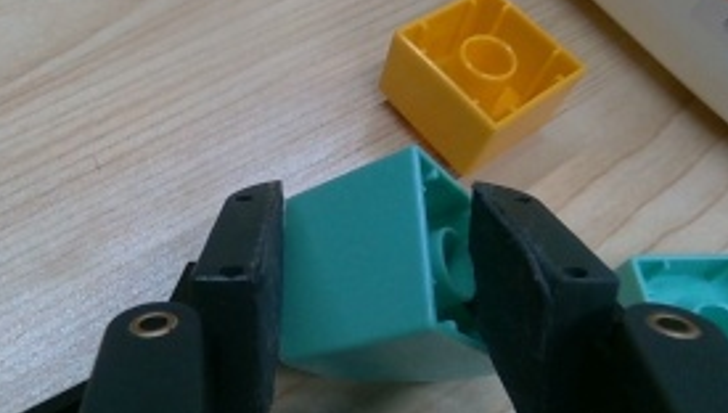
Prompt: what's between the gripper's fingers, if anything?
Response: a teal toy brick

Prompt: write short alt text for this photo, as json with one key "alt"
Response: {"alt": "a black gripper holding a teal toy brick over a light wood-grain surface, with a yellow-orange brick and another teal brick nearby"}

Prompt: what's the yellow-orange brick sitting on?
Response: it's sitting on a light wood-grain surface.

Prompt: Pixel 570,149: more than 60 mm from the lens or not?
Response: yep

